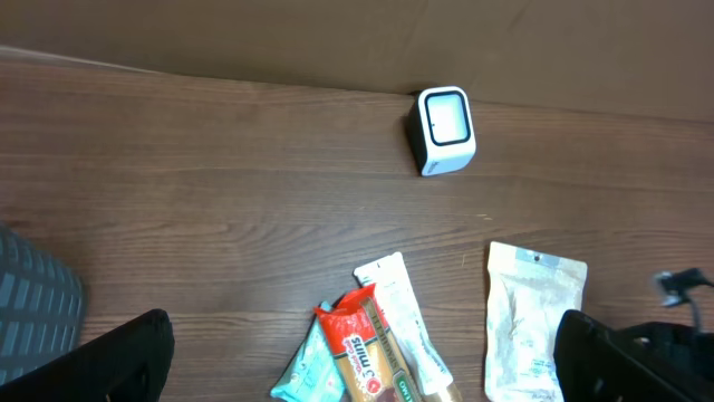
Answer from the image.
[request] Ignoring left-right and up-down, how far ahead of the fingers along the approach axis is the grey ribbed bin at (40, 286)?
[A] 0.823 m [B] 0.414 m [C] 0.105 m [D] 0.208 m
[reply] D
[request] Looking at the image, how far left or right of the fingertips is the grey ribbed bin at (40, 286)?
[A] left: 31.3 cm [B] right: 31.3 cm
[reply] A
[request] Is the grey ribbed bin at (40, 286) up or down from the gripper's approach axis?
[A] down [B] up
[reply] A
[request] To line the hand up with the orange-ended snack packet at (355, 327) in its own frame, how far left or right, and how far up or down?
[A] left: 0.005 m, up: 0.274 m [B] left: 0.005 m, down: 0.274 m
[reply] B
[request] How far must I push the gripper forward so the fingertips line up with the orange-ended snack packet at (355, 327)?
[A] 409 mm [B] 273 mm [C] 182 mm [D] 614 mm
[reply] B
